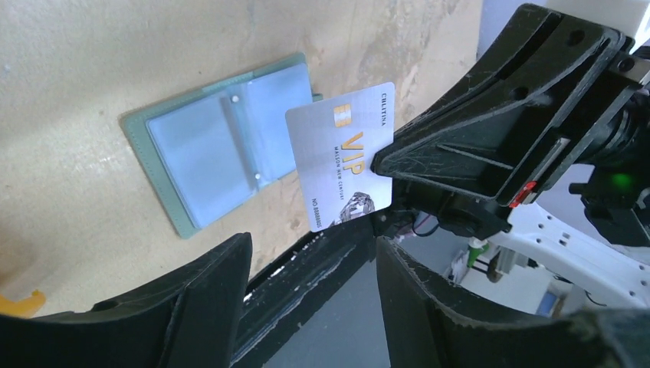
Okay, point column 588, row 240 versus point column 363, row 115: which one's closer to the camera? point column 363, row 115
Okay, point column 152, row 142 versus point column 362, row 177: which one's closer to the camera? point column 362, row 177
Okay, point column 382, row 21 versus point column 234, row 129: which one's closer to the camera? point column 234, row 129
